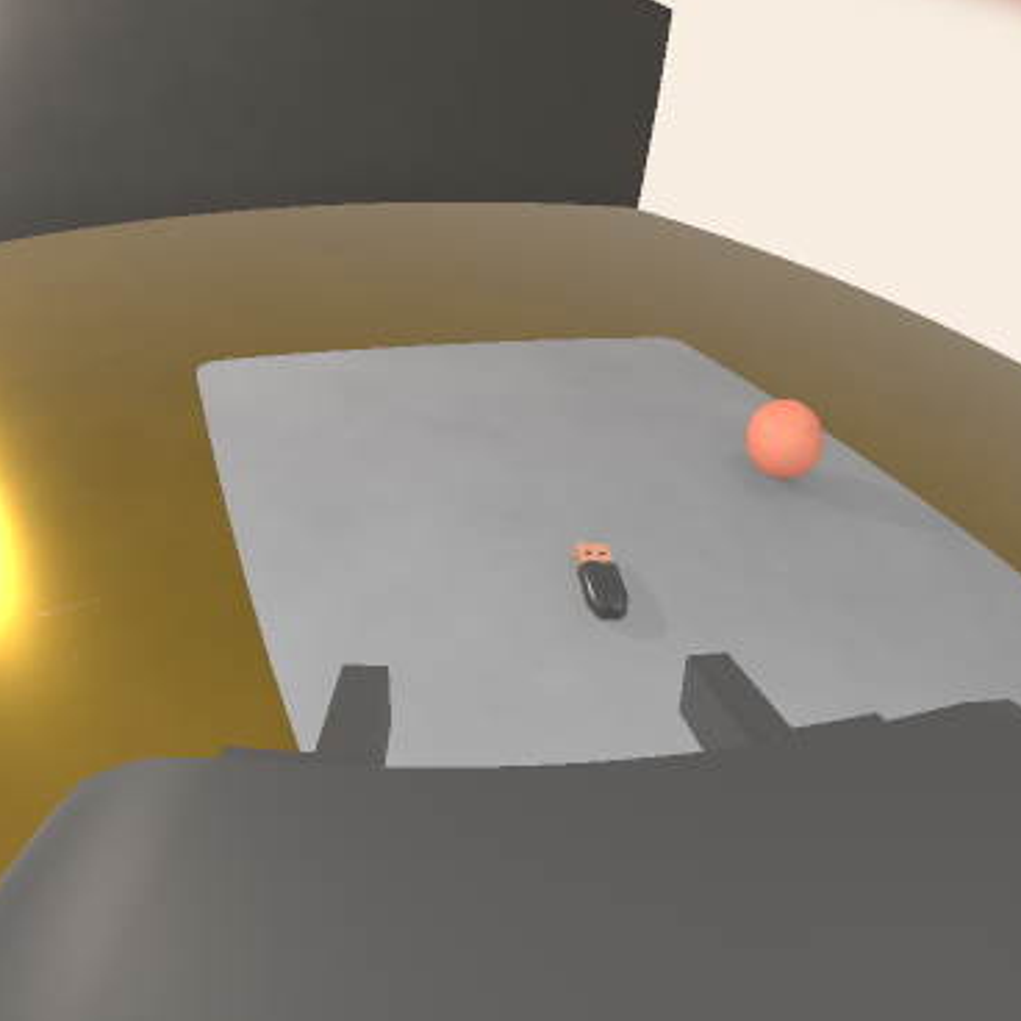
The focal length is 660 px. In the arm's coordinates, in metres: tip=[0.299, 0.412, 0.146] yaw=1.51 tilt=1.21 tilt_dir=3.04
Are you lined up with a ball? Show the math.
Ball: at (783, 439)
Spot straight below the gripper: (498, 810)
Error right in the image ≈ 0.141 m
Error up in the image ≈ 0.167 m
Image right, in the arm's axes = (cos(yaw), sin(yaw)) = (cos(1.51), sin(1.51)) = (0.061, 0.998)
Image up, in the arm's axes = (-sin(yaw), cos(yaw)) = (-0.998, 0.061)
Move = error right × image right + error up × image up = 0.141 × (0.061, 0.998) + 0.167 × (-0.998, 0.061) = (-0.158, 0.151) m
New position = tip + move = (0.299, 0.412) + (-0.158, 0.151) = (0.141, 0.563) m
Length of the move = √((-0.158)² + 0.151²) = 0.219 m
Lined up (within 0.02 m)? 0.219 ≥ 0.02, so no
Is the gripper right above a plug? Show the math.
Plug: at (600, 581)
Spot straight below the gripper: (498, 810)
Error right in the image ≈ 0.037 m
Error up in the image ≈ 0.081 m
Image right, in the arm's axes = (cos(yaw), sin(yaw)) = (cos(1.51), sin(1.51)) = (0.061, 0.998)
Image up, in the arm's axes = (-sin(yaw), cos(yaw)) = (-0.998, 0.061)
Move = error right × image right + error up × image up = 0.037 × (0.061, 0.998) + 0.081 × (-0.998, 0.061) = (-0.079, 0.042) m
New position = tip + move = (0.299, 0.412) + (-0.079, 0.042) = (0.220, 0.454) m
Length of the move = √((-0.079)² + 0.042²) = 0.089 m
Lined up (within 0.02 m)? 0.089 ≥ 0.02, so no
